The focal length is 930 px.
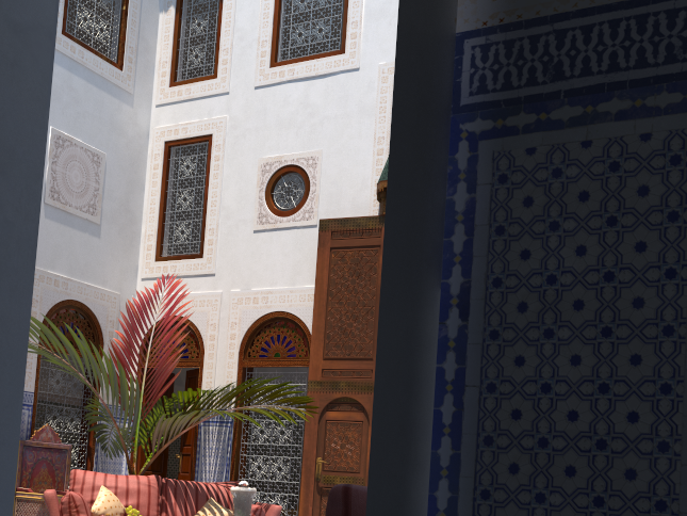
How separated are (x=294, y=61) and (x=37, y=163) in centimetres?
597

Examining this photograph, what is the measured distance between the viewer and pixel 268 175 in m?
7.10

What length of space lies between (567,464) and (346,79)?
6.21 meters

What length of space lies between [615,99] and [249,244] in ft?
20.0

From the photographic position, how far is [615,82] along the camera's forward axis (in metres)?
1.03

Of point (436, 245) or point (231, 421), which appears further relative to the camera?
point (231, 421)

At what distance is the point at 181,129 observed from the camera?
7.63m

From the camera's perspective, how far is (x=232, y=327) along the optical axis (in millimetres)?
6932

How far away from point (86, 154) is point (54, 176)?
388 millimetres

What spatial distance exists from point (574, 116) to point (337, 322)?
5.41 m

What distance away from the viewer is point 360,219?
6.52m

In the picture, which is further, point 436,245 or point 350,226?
point 350,226

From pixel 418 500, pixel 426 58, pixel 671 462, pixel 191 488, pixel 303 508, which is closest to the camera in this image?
pixel 671 462

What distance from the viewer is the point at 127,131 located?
7.56 meters

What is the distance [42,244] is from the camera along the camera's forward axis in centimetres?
666

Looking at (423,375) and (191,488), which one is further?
(191,488)

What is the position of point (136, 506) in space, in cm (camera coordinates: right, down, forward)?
(-125, 149, 547)

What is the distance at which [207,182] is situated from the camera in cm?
738

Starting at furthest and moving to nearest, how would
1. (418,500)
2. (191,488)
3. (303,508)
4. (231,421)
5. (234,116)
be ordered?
(234,116), (231,421), (303,508), (191,488), (418,500)

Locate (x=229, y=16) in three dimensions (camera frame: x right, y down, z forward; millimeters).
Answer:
(-883, -1829, 7649)

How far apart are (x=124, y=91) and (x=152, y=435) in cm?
305

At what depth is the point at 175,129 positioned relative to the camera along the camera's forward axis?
7662 mm

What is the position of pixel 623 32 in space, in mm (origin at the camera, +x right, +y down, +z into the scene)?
(293, -231, 1036)
